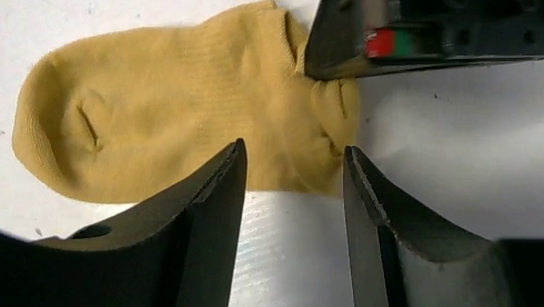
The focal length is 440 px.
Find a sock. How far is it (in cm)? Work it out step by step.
Location: (124, 111)
Edge pixels: (16, 109), (357, 95)
Size in the image = sqrt((357 - 16)**2 + (109 - 95)**2) = 341 px
Physical size ~ 13.5 cm
Depth = focal length * physical size / size in the image = 440 * 13.5 / 341 = 17.4 cm
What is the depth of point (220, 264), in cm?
11.1
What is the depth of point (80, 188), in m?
0.172
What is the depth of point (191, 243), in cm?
8.4
